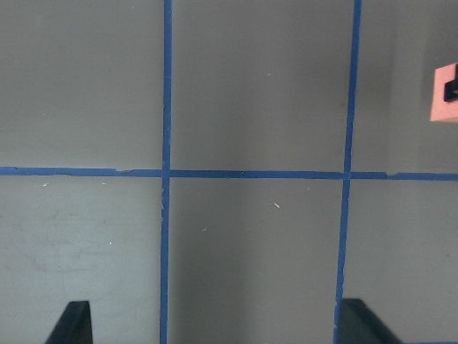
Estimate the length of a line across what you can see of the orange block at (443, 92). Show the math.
Physical size ≈ 5.5 cm
Edges: (443, 67), (443, 121)
Size in the image = 121 - 67 = 54 px
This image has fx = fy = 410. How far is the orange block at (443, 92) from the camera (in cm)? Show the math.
Depth = focal length × physical size / size in the image = 410 × 5.5 / 54 = 41.8 cm
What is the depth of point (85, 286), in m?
0.537
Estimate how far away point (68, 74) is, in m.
0.508
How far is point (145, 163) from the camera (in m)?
0.525
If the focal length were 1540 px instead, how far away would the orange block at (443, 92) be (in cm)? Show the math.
Depth = focal length × physical size / size in the image = 1540 × 5.5 / 54 = 156.9 cm
